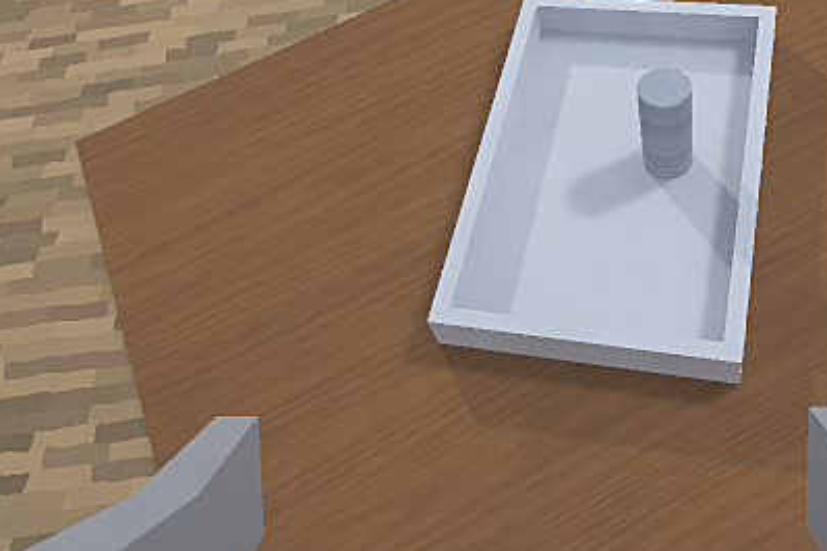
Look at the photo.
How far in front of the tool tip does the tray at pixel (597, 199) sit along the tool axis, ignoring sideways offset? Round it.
approximately 28 centimetres

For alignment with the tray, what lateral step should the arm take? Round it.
3 centimetres right

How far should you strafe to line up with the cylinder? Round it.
6 centimetres right

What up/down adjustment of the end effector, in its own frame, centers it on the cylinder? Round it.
4 centimetres up

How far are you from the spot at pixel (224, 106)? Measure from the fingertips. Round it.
approximately 40 centimetres

